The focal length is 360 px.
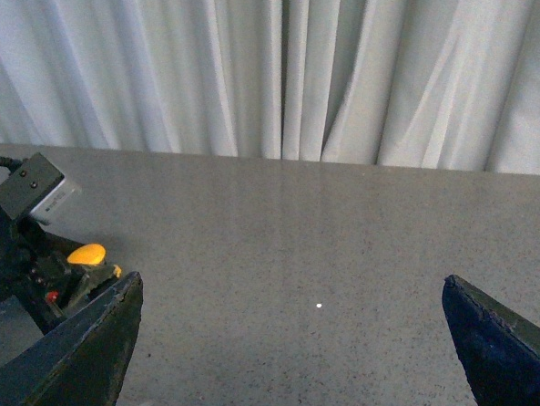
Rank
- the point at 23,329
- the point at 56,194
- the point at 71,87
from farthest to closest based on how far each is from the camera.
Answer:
the point at 71,87 → the point at 23,329 → the point at 56,194

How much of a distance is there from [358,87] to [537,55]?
251 mm

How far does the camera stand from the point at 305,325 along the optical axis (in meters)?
0.376

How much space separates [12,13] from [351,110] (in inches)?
25.28

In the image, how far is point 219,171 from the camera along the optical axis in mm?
673

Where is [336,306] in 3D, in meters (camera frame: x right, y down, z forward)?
(0.073, 0.113, 0.398)

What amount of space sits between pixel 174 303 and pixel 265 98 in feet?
1.283

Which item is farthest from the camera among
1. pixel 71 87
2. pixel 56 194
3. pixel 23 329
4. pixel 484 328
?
pixel 71 87

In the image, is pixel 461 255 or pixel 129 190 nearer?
pixel 461 255

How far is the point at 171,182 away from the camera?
2.117ft

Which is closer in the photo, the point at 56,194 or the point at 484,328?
the point at 484,328

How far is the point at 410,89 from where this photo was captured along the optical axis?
56.9cm

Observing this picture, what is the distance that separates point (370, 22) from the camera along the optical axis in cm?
52.4

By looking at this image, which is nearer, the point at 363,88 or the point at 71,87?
the point at 363,88

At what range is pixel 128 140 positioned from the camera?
76.8 centimetres

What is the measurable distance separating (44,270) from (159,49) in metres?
0.471

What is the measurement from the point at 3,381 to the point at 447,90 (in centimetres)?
62.4

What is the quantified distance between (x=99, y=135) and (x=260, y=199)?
407 mm

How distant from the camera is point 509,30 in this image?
52.9cm

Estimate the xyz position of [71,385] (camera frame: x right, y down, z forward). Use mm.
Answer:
(-38, 35, 67)

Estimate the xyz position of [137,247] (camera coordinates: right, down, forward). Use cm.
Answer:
(-18.0, 6.0, 48.7)

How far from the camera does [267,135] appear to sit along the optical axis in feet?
2.236

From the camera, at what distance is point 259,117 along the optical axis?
674 millimetres
